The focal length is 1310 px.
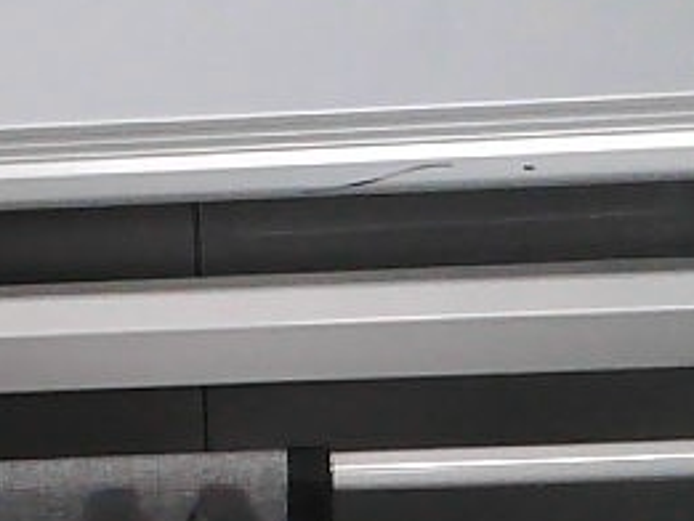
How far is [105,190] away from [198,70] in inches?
1.38

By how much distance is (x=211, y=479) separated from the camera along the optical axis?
355 millimetres

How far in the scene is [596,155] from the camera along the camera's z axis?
297 mm

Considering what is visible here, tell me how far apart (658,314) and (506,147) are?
0.062 metres

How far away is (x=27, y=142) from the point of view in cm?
28.1

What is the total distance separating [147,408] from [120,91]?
0.322ft

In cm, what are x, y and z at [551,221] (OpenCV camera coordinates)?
(4.7, -0.9, 31.6)

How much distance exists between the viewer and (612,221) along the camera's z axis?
31.8 centimetres

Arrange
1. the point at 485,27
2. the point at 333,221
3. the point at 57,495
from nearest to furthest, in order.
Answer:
the point at 485,27 < the point at 333,221 < the point at 57,495

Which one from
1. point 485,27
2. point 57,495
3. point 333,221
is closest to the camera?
point 485,27

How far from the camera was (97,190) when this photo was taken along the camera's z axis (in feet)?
0.942

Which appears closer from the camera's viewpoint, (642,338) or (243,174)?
(243,174)

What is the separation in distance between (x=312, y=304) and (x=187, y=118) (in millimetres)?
61

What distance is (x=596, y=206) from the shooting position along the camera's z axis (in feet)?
1.027

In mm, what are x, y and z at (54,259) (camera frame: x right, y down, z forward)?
(-70, 0, 311)

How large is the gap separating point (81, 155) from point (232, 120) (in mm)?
35

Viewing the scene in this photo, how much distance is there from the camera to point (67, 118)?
280 mm

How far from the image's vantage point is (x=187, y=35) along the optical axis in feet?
0.892

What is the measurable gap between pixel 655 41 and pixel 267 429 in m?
0.141

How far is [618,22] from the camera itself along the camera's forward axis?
0.282 m

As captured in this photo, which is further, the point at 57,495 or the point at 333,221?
the point at 57,495

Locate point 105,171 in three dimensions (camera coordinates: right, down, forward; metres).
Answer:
(-0.053, -0.020, 0.284)
